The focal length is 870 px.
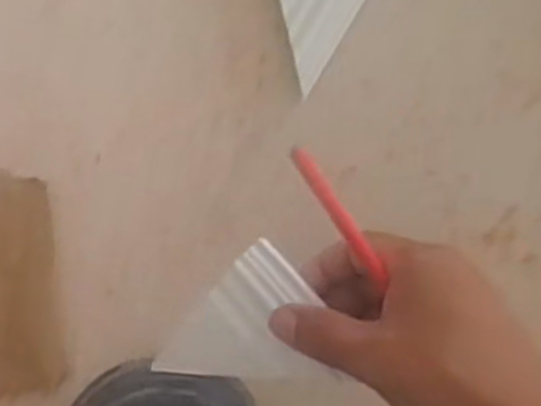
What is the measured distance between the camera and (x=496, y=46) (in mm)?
532

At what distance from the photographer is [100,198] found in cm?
52.7

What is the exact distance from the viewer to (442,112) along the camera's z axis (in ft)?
1.74

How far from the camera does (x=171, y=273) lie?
0.53 meters

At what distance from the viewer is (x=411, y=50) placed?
1.737 ft

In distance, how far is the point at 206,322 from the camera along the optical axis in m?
0.44

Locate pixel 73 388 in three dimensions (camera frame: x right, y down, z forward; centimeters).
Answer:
(-12.0, 11.2, 52.6)

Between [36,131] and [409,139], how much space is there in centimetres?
22.7

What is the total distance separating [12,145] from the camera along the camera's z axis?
526 millimetres

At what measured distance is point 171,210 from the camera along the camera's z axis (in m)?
0.53

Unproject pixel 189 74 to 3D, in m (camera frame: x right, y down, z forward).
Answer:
(-0.051, -0.079, 0.531)

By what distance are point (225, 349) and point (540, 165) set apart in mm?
223

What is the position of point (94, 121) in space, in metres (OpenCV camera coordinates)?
(-0.109, -0.050, 0.526)

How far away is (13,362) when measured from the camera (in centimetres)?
52.4

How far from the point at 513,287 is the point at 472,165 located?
7.3 centimetres
